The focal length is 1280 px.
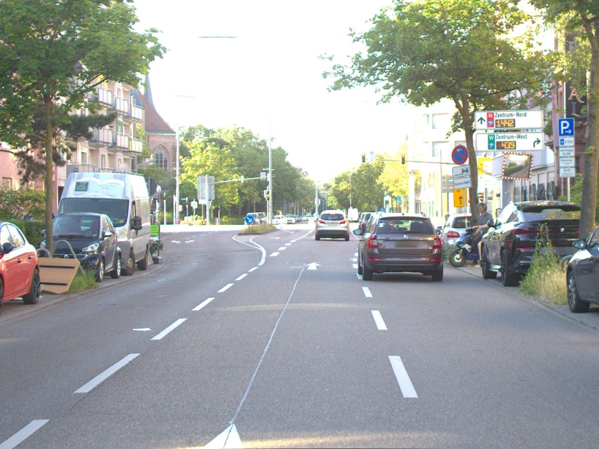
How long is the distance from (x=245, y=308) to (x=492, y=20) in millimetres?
16156

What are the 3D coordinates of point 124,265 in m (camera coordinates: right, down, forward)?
(-4.12, 0.95, 30.25)

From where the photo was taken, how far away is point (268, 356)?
13.5 m

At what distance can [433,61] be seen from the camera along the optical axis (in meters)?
34.2

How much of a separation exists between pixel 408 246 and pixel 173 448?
1831cm

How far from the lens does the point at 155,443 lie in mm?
8516

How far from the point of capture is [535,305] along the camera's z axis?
68.2ft

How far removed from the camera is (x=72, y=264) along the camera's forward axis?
81.6 ft

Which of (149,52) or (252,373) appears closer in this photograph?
(252,373)

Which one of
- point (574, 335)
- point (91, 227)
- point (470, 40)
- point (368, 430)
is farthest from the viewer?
point (470, 40)

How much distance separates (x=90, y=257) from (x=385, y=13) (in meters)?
13.3

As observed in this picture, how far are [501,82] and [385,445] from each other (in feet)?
95.2

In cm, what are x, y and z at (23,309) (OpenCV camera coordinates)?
(-452, 139, 2102)

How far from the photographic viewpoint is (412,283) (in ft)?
88.6

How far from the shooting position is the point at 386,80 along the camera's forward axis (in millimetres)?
38323

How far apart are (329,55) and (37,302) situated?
53.1 feet

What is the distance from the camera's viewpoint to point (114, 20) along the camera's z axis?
26.5 metres

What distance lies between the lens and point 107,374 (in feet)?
40.4

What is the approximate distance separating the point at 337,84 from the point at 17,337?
74.4ft

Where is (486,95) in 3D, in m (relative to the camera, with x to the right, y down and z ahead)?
(5.30, -3.62, 36.21)

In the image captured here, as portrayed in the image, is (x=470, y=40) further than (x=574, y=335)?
Yes

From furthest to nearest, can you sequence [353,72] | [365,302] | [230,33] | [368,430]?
[230,33], [353,72], [365,302], [368,430]

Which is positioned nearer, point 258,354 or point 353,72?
point 258,354
